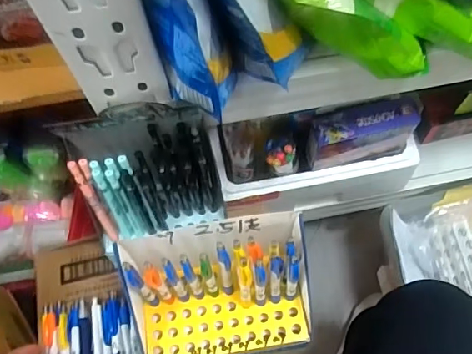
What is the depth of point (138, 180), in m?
0.47
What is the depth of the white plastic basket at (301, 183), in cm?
80.2
